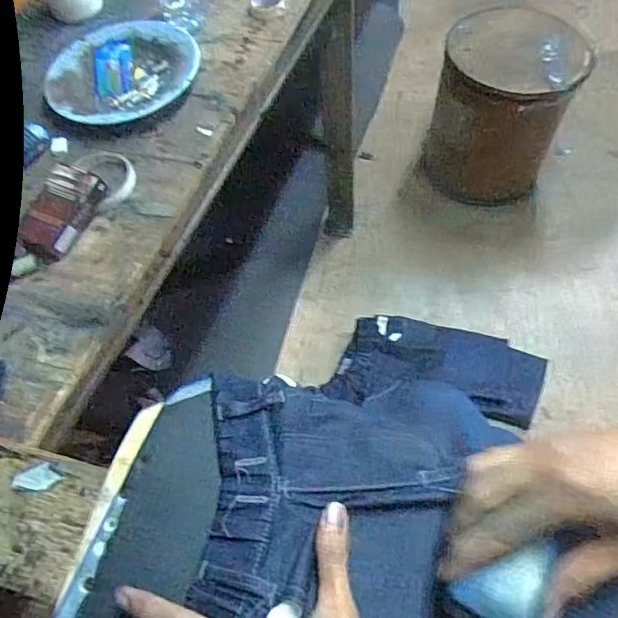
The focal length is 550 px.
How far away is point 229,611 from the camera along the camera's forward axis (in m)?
0.348

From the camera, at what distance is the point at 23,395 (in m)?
0.495

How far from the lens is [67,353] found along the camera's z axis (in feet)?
1.690

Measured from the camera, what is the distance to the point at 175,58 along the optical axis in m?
0.723

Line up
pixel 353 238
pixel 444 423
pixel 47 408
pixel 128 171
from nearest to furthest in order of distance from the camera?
1. pixel 47 408
2. pixel 128 171
3. pixel 444 423
4. pixel 353 238

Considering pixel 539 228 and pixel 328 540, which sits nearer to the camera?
pixel 328 540

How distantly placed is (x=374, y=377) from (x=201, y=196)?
2.678 ft

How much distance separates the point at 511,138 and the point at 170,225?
1345mm

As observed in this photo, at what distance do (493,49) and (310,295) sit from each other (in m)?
0.780

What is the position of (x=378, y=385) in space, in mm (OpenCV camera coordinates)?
(169, 186, 1328)

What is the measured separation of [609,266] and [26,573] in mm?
1590

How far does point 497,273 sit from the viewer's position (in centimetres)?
159.6

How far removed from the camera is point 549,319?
1.449m

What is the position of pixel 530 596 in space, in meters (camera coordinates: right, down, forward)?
(0.125, 0.162, 0.310)

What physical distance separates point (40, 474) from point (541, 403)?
1.181 metres

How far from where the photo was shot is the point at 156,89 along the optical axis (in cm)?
70.6

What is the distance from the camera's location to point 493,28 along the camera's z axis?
1.416 m

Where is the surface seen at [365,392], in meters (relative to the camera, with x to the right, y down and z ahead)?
(0.136, 0.201, 1.316)

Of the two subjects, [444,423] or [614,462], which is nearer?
[614,462]

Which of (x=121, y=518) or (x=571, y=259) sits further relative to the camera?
(x=571, y=259)

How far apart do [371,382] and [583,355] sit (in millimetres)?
548

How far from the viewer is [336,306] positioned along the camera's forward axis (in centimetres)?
149.2

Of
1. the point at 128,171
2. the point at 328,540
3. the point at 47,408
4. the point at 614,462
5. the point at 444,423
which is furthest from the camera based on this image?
the point at 444,423
